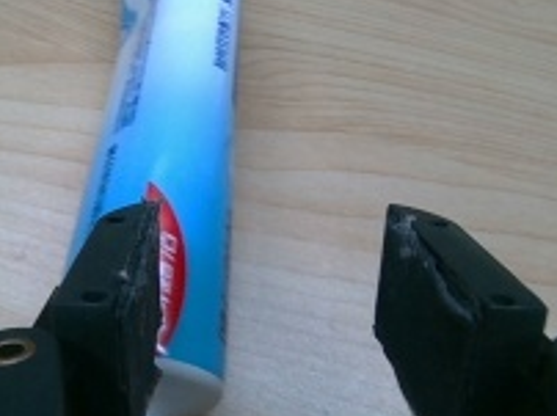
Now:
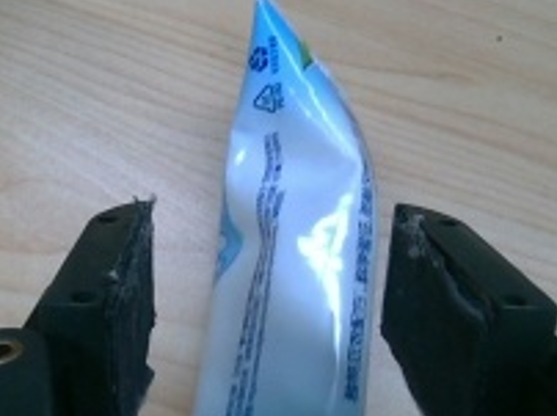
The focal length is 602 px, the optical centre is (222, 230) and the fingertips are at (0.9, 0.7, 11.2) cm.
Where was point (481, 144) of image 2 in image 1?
out of view
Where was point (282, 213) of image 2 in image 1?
out of view
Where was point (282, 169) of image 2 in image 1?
out of view
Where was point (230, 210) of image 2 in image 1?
[126, 1]
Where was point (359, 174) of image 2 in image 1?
out of view
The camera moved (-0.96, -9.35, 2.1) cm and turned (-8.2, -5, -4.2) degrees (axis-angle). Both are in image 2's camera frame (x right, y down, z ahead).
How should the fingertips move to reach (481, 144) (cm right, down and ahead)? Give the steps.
In image 1: out of view, so can't triangulate
Depth by eye ≈ 19.1 cm
Right of the camera = (x - centre x) * depth / focal length = (481 - 222) * 19.1 / 602 = 8.2 cm
Down from the camera = (y - centre y) * depth / focal length = (144 - 230) * 19.1 / 602 = -2.7 cm
Offset = (right, down, depth) - fingertips = (8.2, -2.7, 19.1) - (0.9, 0.7, 11.2) = (7.3, -3.4, 7.9) cm
Between the fingers? no
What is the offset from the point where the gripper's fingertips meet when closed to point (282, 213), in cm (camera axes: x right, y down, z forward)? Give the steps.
In image 1: out of view, so can't triangulate
Depth by eye ≈ 13.9 cm
Right of the camera = (x - centre x) * depth / focal length = (282 - 222) * 13.9 / 602 = 1.4 cm
Down from the camera = (y - centre y) * depth / focal length = (213 - 230) * 13.9 / 602 = -0.4 cm
Offset = (right, down, depth) - fingertips = (1.4, -0.4, 13.9) - (0.9, 0.7, 11.2) = (0.5, -1.1, 2.7) cm
Between the fingers? no
